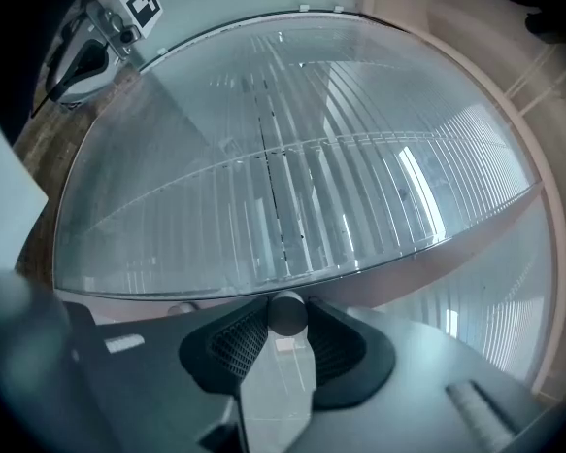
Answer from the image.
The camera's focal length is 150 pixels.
Query: At which pixel can you see a small round knob, and how far away, in centimeters? Write none for anything that's not in the picture.
Result: x=285, y=313, 9.9 cm
Query: How far is the spot at x=175, y=302 to the spot at x=318, y=286 in centimeters? Digits only.
Result: 13.0
